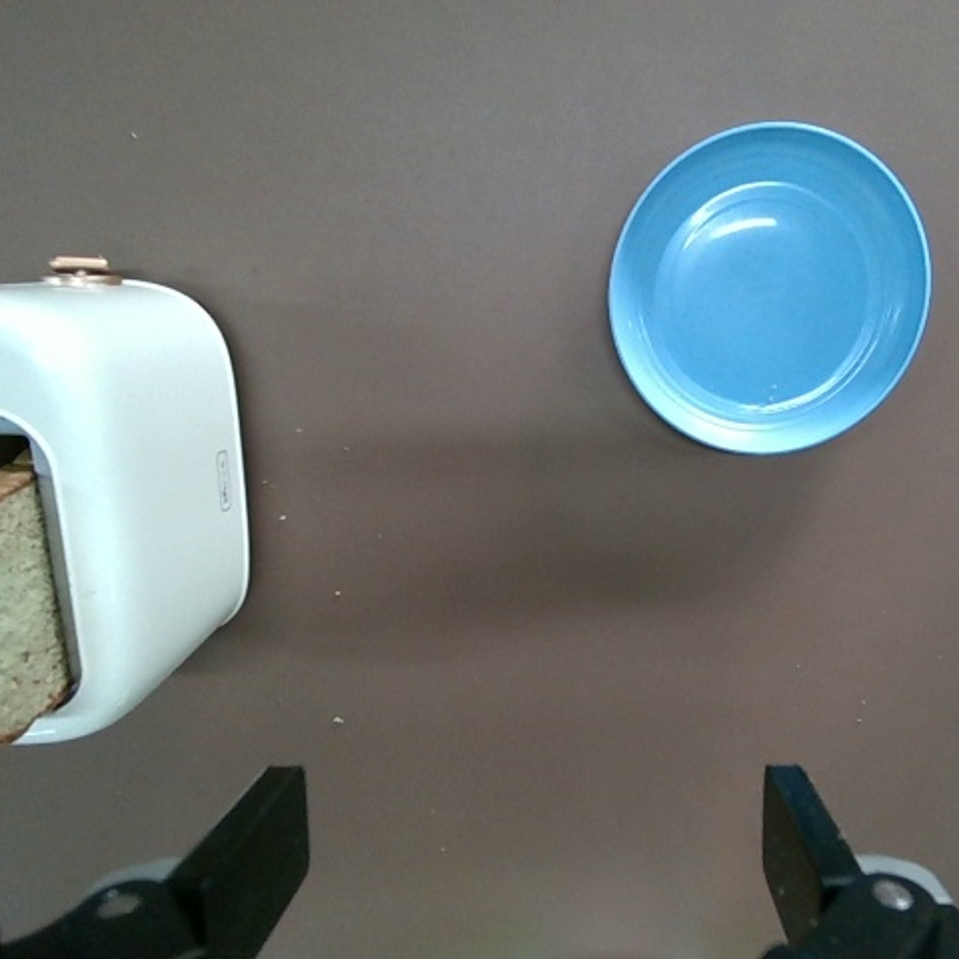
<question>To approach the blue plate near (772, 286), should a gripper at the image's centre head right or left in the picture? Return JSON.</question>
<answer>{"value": "right"}</answer>
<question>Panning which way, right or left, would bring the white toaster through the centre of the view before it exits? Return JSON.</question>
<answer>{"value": "left"}</answer>
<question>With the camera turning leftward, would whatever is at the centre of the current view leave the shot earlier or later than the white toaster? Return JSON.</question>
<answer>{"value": "earlier"}</answer>
